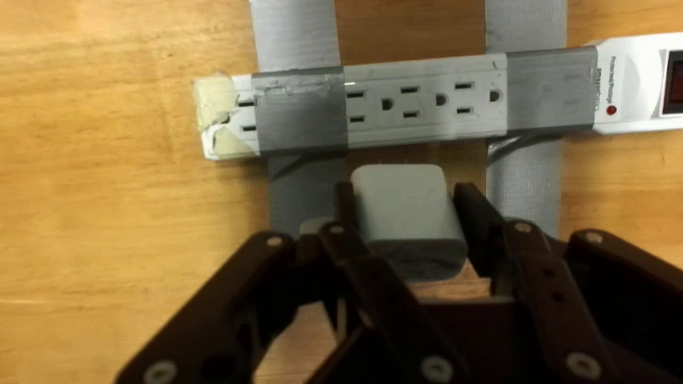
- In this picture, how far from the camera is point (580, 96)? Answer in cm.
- Depth: 20.7 cm.
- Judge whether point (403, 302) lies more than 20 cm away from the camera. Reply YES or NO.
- NO
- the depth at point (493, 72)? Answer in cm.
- 20.4 cm, roughly.
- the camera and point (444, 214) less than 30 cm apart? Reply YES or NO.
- YES
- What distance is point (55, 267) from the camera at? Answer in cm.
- 25.1 cm or so.
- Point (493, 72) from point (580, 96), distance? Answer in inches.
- Close to 1.9 in.
